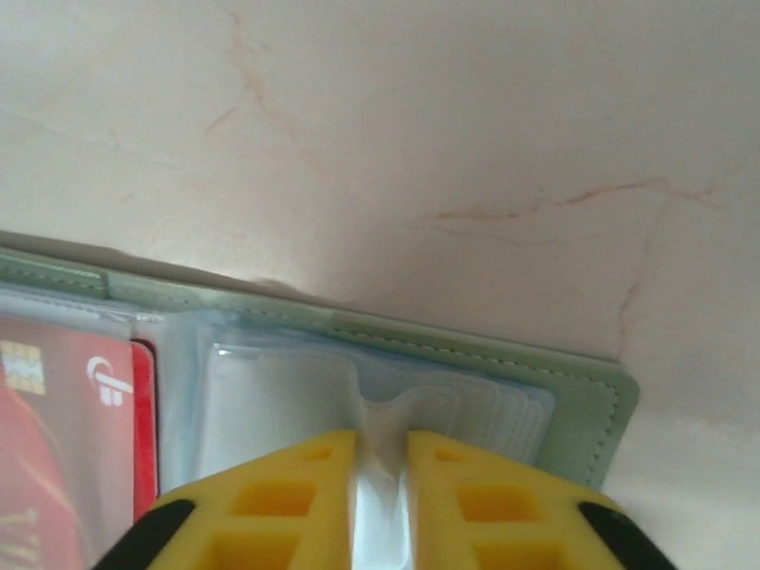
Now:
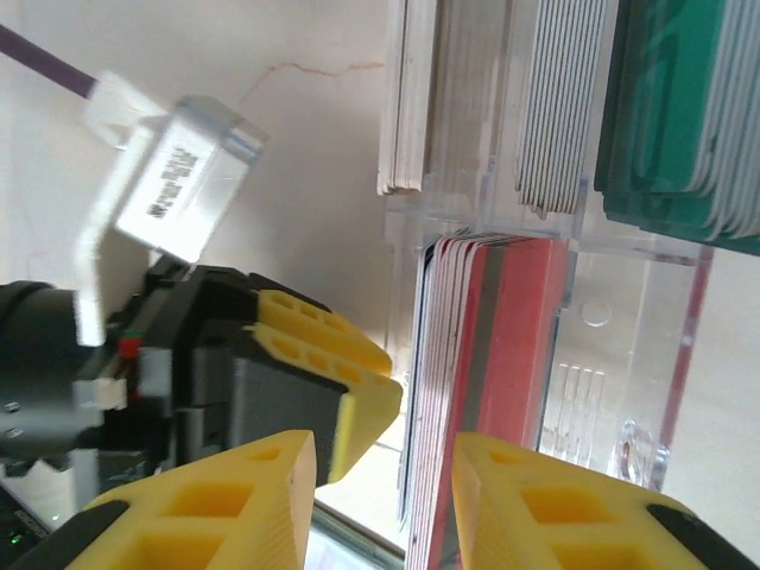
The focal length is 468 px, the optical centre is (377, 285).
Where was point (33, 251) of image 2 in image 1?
out of view
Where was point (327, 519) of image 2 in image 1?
out of view
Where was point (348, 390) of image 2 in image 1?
moved
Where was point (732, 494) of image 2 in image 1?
out of view
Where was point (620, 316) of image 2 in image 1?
out of view
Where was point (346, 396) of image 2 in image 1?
moved
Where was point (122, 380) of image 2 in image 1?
out of view
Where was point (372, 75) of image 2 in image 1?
out of view
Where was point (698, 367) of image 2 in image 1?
out of view
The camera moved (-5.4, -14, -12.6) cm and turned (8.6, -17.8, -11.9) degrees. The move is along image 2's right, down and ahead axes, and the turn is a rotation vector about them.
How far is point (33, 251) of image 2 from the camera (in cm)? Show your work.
Match in image 1: out of view, so can't triangulate
Depth by eye ≈ 35.6 cm
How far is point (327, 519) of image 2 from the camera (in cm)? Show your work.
Match in image 1: out of view, so can't triangulate
Depth by eye ≈ 25.5 cm
